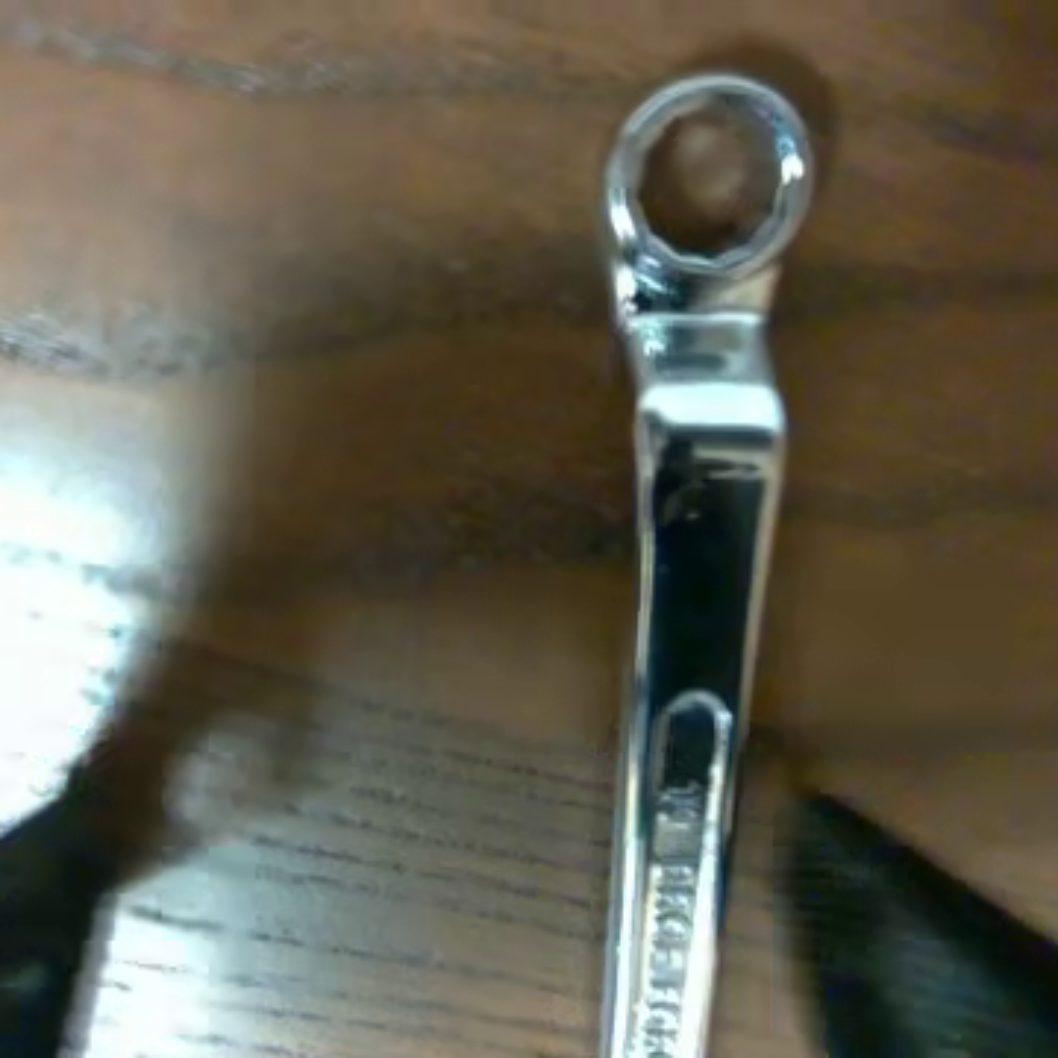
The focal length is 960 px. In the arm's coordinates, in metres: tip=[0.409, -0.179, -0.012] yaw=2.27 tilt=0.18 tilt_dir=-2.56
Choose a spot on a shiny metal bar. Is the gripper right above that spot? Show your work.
Shiny metal bar: pixel (689, 295)
Where the gripper would land: (432, 857)
Gap right in the picture ≈ 0.021 m
Gap up in the picture ≈ 0.056 m
Picture right, in the arm's axes = (cos(yaw), sin(yaw)) = (cos(2.27), sin(2.27)) = (-0.644, 0.765)
Picture up, in the arm's axes = (-sin(yaw), cos(yaw)) = (-0.765, -0.644)
Move = gap right × picture right + gap up × picture up = 0.021 × (-0.644, 0.765) + 0.056 × (-0.765, -0.644) = (-0.056, -0.020) m
Target = tip + move = (0.409, -0.179) + (-0.056, -0.020) = (0.353, -0.199) m
Distance to move = √((-0.056)² + (-0.020)²) = 0.059 m
Lined up (within 0.02 m)? 0.059 ≥ 0.02, so no
